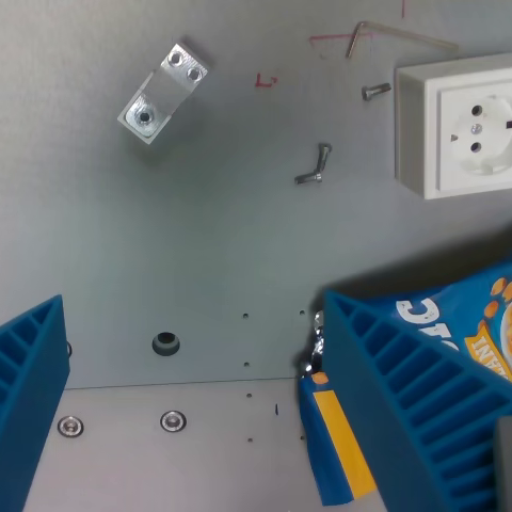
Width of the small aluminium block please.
0.020 meters
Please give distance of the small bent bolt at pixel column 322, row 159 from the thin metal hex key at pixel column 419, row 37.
0.072 meters
